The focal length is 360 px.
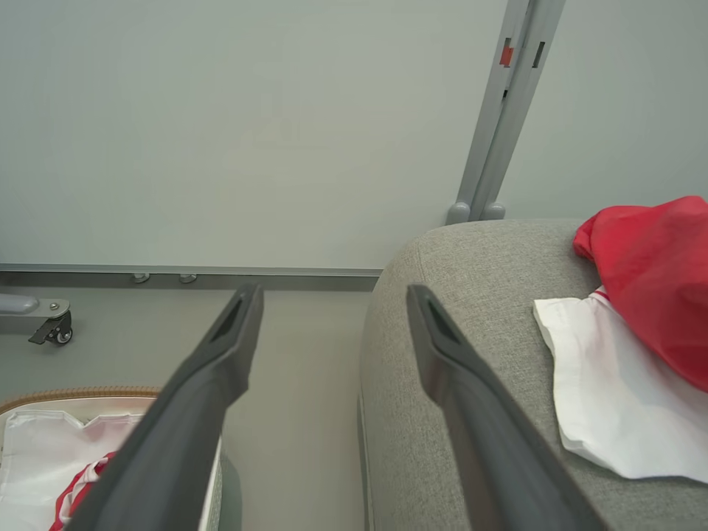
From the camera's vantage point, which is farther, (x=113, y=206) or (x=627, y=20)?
(x=113, y=206)

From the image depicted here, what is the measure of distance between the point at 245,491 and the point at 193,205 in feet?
1.53

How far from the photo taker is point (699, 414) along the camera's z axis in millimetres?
204

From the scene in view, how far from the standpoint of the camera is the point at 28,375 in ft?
1.84

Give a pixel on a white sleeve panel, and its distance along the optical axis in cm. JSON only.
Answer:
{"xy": [627, 398], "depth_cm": 21.6}

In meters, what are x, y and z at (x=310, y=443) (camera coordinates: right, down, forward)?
(-0.063, 0.263, 0.527)

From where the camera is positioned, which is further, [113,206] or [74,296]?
[74,296]

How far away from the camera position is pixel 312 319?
72.6cm

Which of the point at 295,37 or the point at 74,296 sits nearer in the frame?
the point at 295,37

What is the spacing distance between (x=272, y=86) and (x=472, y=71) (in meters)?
0.30

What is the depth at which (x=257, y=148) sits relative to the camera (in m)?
0.58

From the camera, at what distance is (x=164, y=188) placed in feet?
1.98

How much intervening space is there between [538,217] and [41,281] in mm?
1061

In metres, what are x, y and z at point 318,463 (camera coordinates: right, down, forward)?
(-0.050, 0.281, 0.506)

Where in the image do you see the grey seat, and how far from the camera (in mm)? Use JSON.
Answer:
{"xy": [463, 295], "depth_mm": 314}

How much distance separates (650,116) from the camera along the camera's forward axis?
1.982 feet

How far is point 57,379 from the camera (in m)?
0.56

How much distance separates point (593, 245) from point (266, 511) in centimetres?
47.5

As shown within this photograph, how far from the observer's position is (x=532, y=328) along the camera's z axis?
0.27 metres

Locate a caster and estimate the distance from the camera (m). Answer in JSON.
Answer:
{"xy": [57, 335], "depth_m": 0.597}
